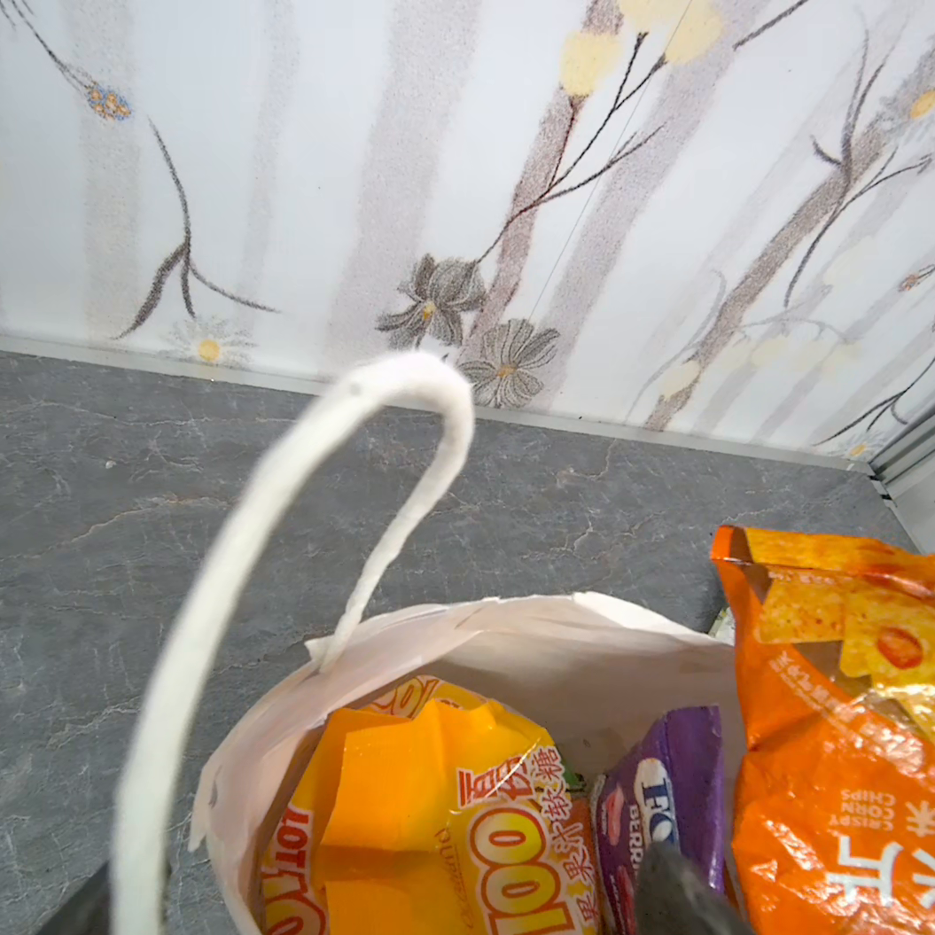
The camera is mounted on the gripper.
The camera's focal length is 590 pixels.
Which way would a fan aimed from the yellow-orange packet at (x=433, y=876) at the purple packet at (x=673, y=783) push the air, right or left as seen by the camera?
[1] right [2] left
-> [1]
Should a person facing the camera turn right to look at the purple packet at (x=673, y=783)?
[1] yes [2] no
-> [2]
